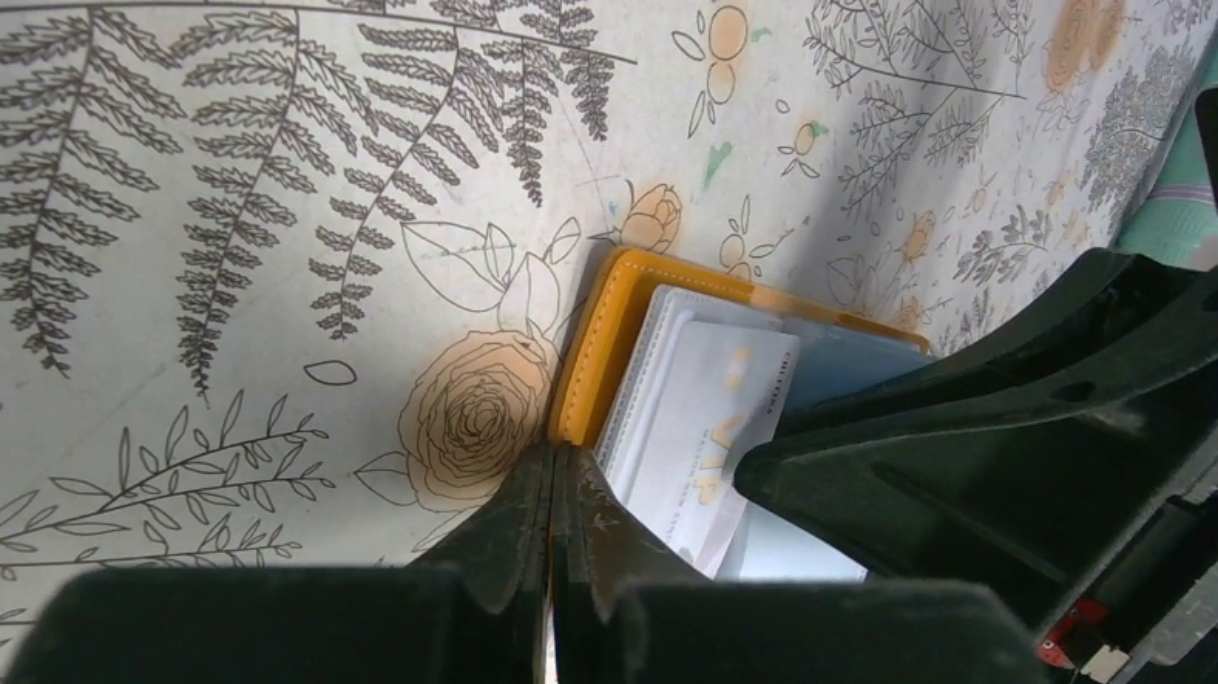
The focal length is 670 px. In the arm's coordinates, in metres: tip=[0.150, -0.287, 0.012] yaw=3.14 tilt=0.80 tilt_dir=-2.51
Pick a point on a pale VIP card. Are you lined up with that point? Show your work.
Pale VIP card: pixel (724, 389)
Going straight down, the gripper lands at: (543, 452)
Offset right in the image ≈ 0.052 m
Offset up in the image ≈ 0.004 m
Image right, in the arm's axes = (cos(yaw), sin(yaw)) = (cos(3.14), sin(3.14)) = (-1.000, 0.002)
Image up, in the arm's axes = (-sin(yaw), cos(yaw)) = (-0.002, -1.000)
Move = offset right × image right + offset up × image up = 0.052 × (-1.000, 0.002) + 0.004 × (-0.002, -1.000) = (-0.052, -0.004) m
Target = tip + move = (0.150, -0.287) + (-0.052, -0.004) = (0.098, -0.291) m
Length of the move = √((-0.052)² + (-0.004)²) = 0.052 m
Lined up (within 0.02 m)? 0.052 ≥ 0.02, so no
